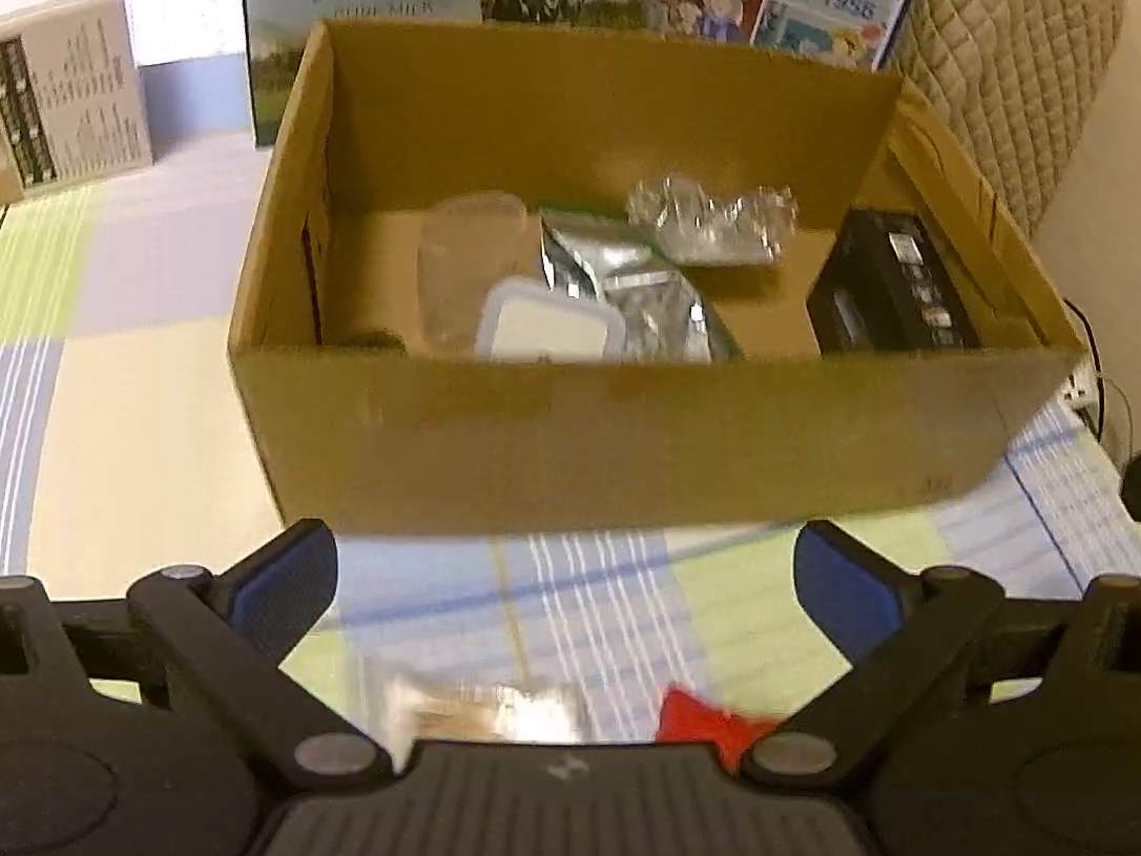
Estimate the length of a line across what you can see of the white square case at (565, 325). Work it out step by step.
Real size ≈ 6.4 cm
Endpoints: (480, 316), (625, 332)
Size in pixels = √((625 − 480)² + (332 − 316)²) = 146 px
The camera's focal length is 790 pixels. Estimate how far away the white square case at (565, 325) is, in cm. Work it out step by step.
Distance from the camera = focal length × real size ÷ size in pixels = 790 × 6.4 ÷ 146 = 34.6 cm
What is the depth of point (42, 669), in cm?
6.4
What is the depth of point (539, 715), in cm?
25.8
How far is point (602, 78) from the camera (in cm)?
39.1
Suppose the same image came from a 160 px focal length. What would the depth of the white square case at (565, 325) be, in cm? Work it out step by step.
Distance from the camera = focal length × real size ÷ size in pixels = 160 × 6.4 ÷ 146 = 7.0 cm
